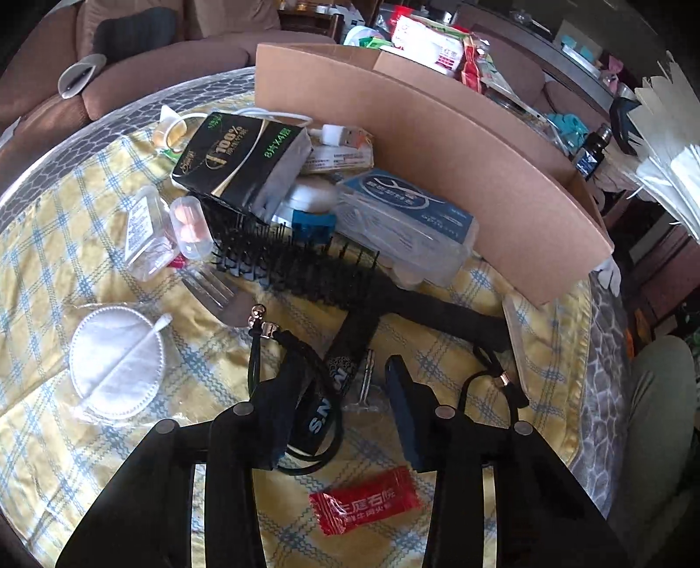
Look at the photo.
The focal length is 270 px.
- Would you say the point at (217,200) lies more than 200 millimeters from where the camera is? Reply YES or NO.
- NO.
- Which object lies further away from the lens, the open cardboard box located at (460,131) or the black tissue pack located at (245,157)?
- The open cardboard box.
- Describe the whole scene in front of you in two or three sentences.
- A cluttered table is covered with a yellow and blue plaid cloth, holding a black hairbrush, a fork, a small red packet, a round white item in clear wrapping and several small boxes and containers. A brown cardboard box stands behind them. Brown sofas are visible in the background, and part of a person's leg seems to be at the right.
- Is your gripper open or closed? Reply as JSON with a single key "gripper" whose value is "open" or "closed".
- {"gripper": "open"}
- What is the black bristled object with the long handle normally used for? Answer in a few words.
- Brushing or styling hair
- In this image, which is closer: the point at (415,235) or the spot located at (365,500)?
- The spot located at (365,500).
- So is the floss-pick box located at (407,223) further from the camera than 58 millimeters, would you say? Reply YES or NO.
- YES.
